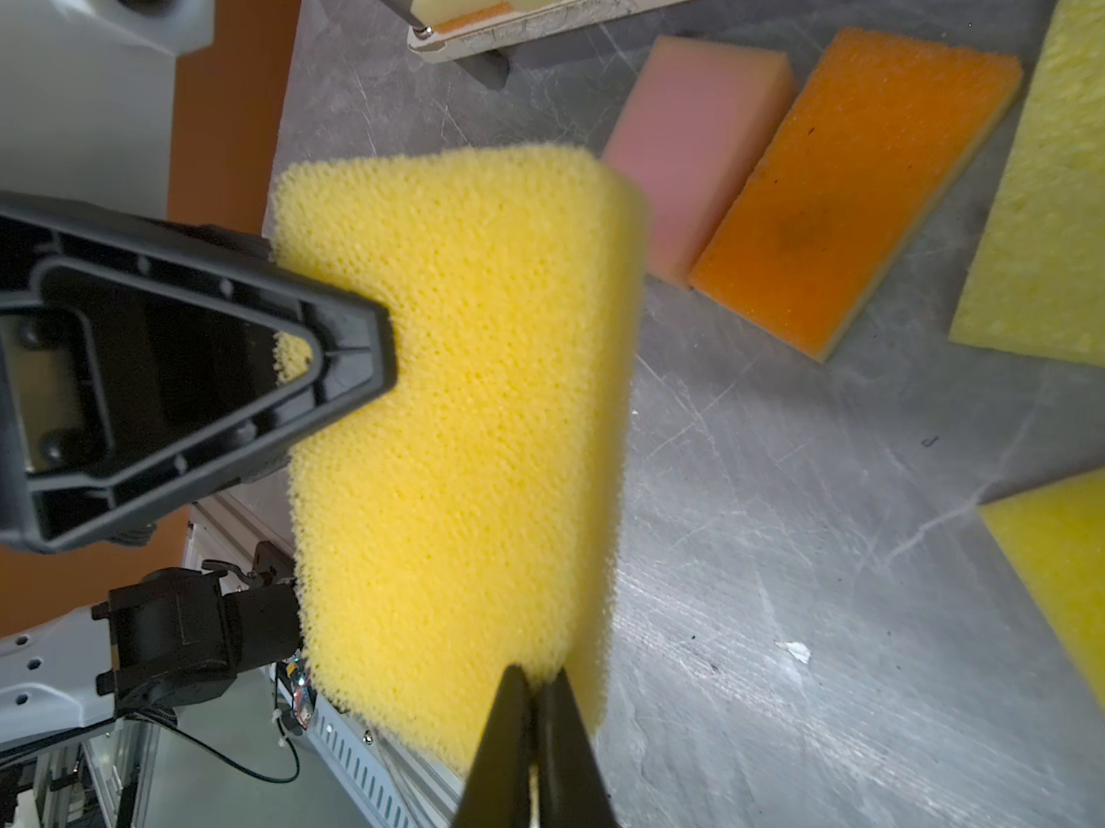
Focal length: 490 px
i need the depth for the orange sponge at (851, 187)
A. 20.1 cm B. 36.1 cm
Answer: A
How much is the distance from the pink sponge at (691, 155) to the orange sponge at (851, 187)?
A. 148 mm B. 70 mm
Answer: B
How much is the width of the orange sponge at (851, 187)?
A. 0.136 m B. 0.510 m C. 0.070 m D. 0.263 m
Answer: C
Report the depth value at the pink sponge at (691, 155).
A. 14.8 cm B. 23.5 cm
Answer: B
